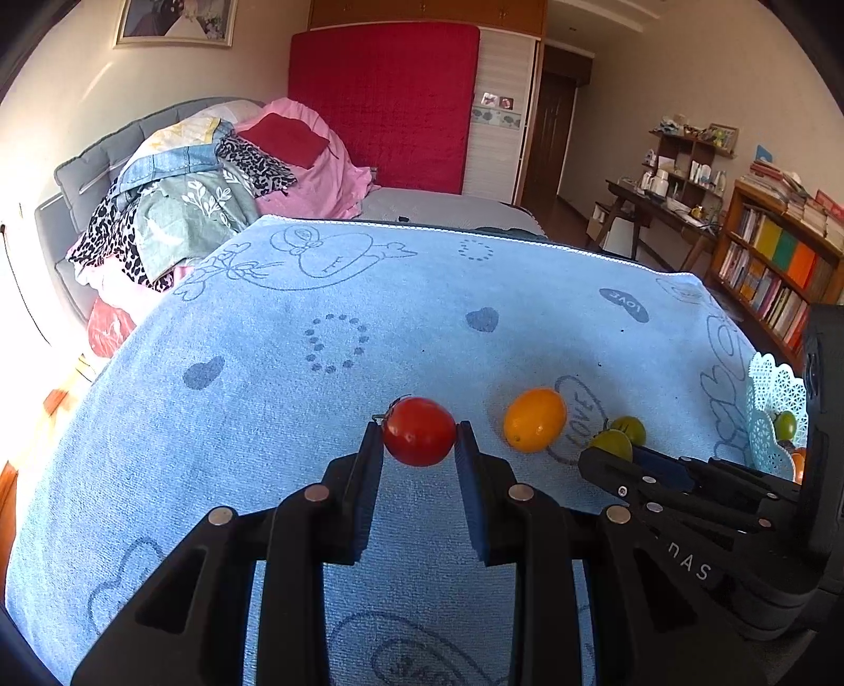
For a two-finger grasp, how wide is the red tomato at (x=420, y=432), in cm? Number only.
2.7
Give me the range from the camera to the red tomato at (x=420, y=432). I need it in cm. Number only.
11.2
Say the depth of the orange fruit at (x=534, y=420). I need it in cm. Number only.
17.5
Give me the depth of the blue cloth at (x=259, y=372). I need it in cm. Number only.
21.1
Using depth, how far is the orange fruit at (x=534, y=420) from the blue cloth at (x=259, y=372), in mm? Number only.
184
